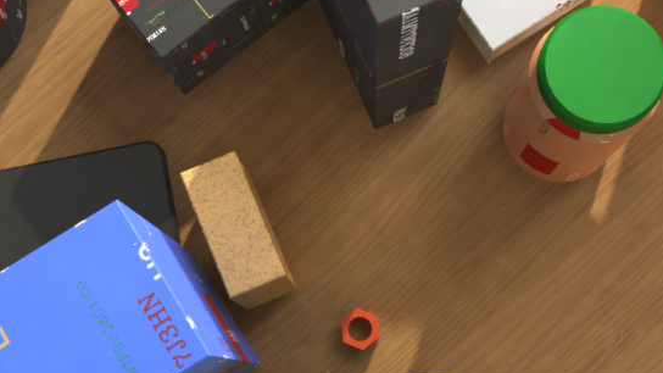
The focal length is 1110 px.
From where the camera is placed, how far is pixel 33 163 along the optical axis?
1.984ft

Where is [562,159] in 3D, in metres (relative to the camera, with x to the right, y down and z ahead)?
(0.113, -0.013, 0.540)

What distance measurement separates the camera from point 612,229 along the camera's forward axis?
595 mm

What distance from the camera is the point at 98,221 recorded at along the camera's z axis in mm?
415

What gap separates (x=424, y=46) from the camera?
0.49 meters

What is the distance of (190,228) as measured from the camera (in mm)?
603

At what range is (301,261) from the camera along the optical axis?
598mm

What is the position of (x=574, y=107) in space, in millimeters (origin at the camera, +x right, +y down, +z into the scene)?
(106, -34, 480)

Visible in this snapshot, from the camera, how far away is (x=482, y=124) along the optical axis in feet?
1.99

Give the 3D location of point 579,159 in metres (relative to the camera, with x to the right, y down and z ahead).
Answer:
(0.120, -0.013, 0.533)

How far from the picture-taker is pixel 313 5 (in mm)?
623

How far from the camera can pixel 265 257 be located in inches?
20.36
